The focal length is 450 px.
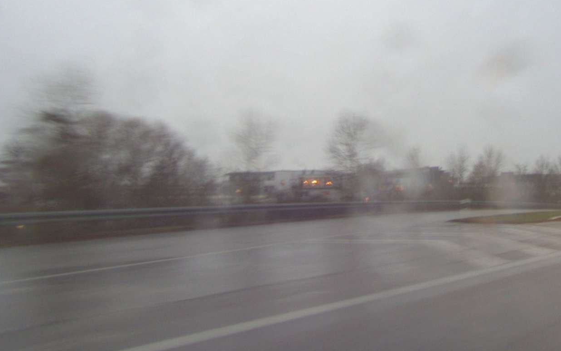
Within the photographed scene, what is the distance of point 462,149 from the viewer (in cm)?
4720

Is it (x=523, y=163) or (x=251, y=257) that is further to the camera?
(x=523, y=163)

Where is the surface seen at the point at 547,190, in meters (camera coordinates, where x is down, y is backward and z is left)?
(2.14, -66.61, -40.70)

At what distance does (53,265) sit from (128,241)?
3840mm

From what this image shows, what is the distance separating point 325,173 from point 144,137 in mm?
21482

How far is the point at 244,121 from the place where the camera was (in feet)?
78.9

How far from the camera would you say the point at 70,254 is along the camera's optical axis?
1016 centimetres

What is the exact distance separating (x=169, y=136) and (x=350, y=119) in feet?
59.3

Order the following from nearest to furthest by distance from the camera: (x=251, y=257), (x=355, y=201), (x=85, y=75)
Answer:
(x=251, y=257) < (x=85, y=75) < (x=355, y=201)

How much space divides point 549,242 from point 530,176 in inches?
2836

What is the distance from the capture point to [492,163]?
5376 cm

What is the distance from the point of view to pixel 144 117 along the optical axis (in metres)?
43.2

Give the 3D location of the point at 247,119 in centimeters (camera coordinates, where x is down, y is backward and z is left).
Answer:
(-289, -2413, 174)

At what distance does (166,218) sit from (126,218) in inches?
85.3

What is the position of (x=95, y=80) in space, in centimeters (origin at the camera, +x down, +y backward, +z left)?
(-331, -1664, 665)

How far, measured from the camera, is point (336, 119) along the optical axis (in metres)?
32.3

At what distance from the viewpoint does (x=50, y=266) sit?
861 centimetres

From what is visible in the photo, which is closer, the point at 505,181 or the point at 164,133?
the point at 164,133

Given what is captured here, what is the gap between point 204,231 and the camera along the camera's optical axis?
49.9ft

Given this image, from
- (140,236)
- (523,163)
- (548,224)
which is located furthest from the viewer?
(523,163)

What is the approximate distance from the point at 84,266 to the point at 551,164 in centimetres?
7383

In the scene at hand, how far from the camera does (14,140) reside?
53.6 ft

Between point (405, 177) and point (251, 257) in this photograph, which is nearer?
point (251, 257)
